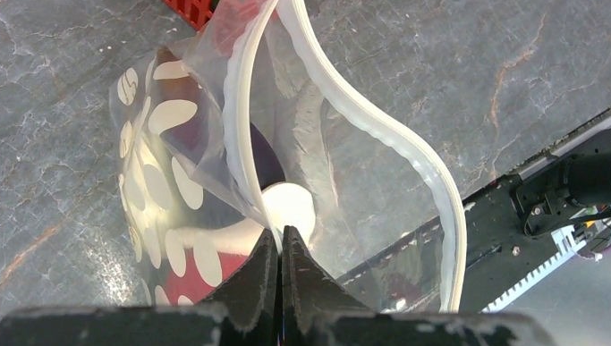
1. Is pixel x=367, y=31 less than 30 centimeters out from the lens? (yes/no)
no
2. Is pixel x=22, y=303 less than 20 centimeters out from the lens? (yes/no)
no
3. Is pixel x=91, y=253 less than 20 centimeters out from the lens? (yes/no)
no
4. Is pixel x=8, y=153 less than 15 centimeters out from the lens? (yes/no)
no
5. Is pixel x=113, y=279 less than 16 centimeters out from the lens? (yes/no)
no
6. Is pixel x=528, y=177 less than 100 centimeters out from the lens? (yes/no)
yes
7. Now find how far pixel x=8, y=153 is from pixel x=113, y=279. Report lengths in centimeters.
roughly 13.4 centimeters
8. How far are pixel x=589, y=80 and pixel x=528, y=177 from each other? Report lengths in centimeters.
roughly 18.0 centimeters
